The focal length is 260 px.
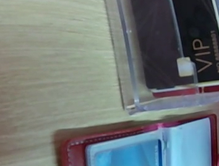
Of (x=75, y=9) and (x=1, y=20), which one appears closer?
(x=1, y=20)

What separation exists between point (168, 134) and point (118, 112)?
4.2 cm

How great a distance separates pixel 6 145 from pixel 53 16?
74 millimetres

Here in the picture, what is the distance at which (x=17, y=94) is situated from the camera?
0.12 meters

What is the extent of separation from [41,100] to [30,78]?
1.3 centimetres

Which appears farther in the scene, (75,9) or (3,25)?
(75,9)

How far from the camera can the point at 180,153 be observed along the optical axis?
0.18 metres

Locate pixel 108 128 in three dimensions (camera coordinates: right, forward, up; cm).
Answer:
(-0.1, 15.7, -2.8)

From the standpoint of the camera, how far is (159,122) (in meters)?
0.18

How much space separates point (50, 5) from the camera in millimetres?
141

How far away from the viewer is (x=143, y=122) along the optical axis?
0.575 feet

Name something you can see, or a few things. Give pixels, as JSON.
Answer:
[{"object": "clear rack", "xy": [121, 42]}]

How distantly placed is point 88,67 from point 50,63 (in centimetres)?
2.4

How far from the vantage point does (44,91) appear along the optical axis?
134mm

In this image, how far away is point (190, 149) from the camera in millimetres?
194

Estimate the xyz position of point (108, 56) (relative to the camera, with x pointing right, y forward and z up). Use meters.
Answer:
(0.000, 0.162, 0.016)

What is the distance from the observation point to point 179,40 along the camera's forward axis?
5.87 inches

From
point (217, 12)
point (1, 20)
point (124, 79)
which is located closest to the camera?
point (1, 20)
